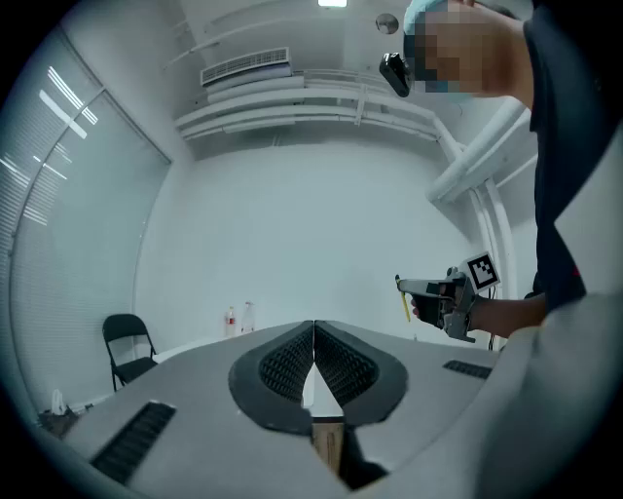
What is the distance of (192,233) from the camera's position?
125.2 cm

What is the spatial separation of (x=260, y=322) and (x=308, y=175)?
139.1 cm

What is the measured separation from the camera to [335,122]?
5.525 feet

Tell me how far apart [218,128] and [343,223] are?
6.032 feet

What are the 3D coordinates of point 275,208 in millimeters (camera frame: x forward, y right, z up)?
(1289, -331, 371)

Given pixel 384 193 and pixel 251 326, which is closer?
pixel 251 326

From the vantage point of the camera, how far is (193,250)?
1195 millimetres

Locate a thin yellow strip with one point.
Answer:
[405,304]

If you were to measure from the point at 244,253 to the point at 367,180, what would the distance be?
4.453ft

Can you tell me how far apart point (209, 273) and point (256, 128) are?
5.696 feet

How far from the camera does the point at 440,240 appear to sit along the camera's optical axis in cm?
116.6

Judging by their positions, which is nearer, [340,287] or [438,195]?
[340,287]

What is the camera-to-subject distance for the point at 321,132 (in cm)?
161.3

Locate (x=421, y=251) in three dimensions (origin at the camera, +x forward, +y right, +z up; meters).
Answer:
(1.141, 0.983, -0.028)

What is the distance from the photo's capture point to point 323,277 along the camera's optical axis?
1.10m

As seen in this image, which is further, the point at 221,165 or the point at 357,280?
the point at 221,165

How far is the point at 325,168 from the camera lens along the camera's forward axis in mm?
1414

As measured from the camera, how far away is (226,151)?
158.9 cm
